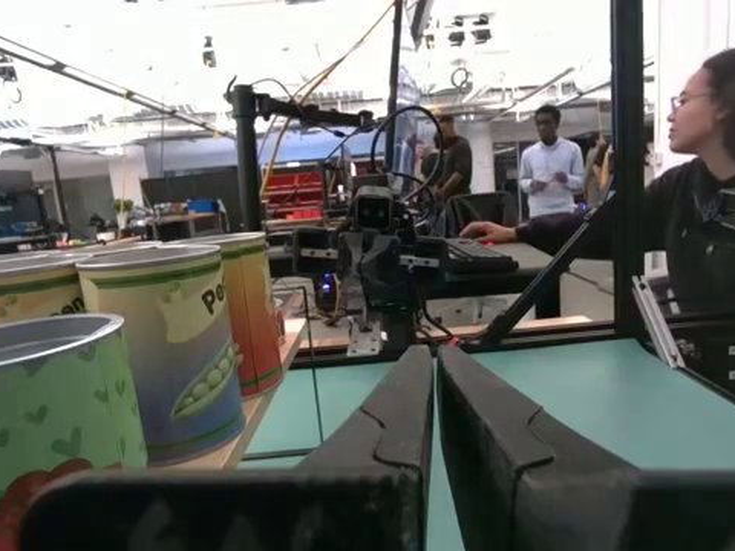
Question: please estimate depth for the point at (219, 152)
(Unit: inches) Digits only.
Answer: 198.3

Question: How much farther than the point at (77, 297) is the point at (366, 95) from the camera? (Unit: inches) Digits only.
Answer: 175.7

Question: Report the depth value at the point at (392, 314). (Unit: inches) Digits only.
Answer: 30.6

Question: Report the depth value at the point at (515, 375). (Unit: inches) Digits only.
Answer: 26.1

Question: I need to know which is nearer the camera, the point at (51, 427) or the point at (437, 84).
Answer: point at (51, 427)

